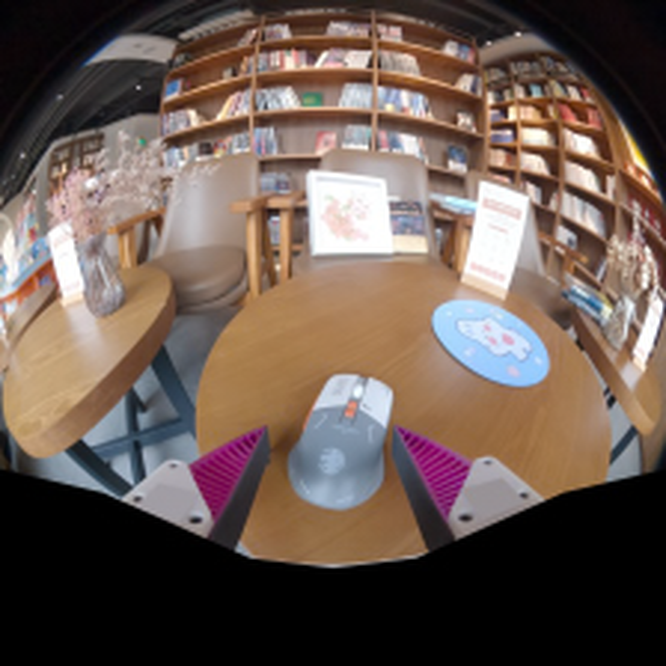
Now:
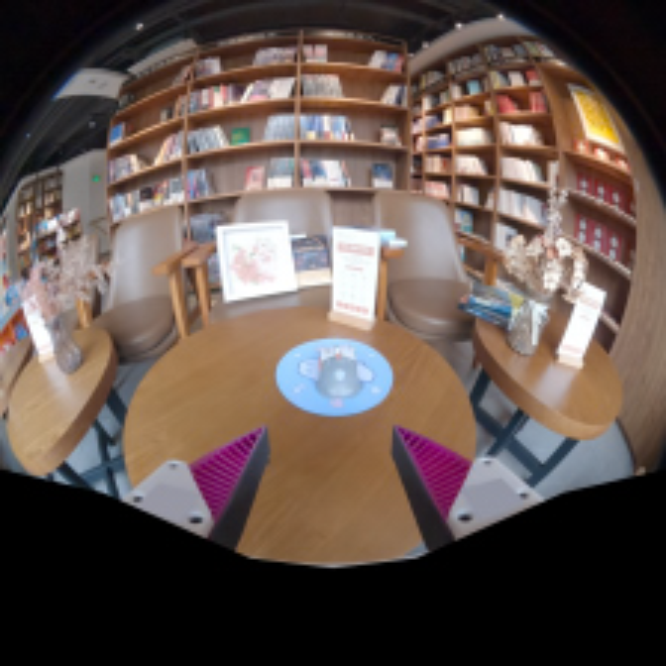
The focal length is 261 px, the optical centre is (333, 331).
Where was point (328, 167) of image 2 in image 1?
[405, 142]
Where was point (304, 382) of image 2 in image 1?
[471, 344]
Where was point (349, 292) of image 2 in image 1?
[488, 254]
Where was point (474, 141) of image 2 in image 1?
[538, 141]
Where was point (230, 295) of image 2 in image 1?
[319, 248]
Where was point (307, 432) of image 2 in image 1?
[497, 404]
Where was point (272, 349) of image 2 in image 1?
[414, 302]
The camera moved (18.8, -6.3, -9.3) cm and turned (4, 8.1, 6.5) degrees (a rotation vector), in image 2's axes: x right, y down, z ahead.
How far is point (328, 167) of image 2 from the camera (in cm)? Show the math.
Match in image 1: (405, 142)
Lens distortion: too large to triangulate
Depth by eye ≈ 163.8 cm
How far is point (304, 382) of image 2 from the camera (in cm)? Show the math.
Match in image 1: (471, 344)
Lens distortion: too large to triangulate
Depth by eye ≈ 42.8 cm
